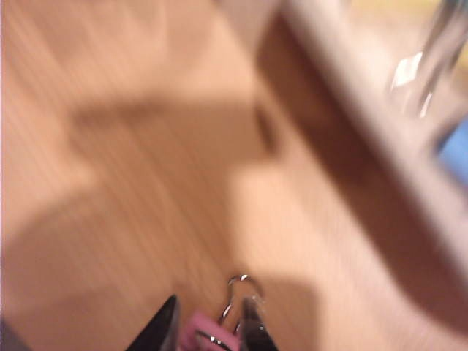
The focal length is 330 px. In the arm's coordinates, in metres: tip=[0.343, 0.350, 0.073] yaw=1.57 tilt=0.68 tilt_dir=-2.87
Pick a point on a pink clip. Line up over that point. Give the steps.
Pink clip: pixel (201, 339)
Where the gripper would land: (231, 282)
Offset right in the image ≈ -0.011 m
Offset up in the image ≈ -0.021 m
Image right, in the arm's axes = (cos(yaw), sin(yaw)) = (cos(1.57), sin(1.57)) = (0.001, 1.000)
Image up, in the arm's axes = (-sin(yaw), cos(yaw)) = (-1.000, 0.001)
Move = offset right * image right + offset up * image up = -0.011 * (0.001, 1.000) + (-0.021) * (-1.000, 0.001) = (0.021, -0.011) m
Target = tip + move = (0.343, 0.350) + (0.021, -0.011) = (0.364, 0.339) m
Distance to move = sqrt(0.021^2 + (-0.011)^2) = 0.024 m
Already lined up (within 0.02 m)? 0.024 >= 0.02, so no
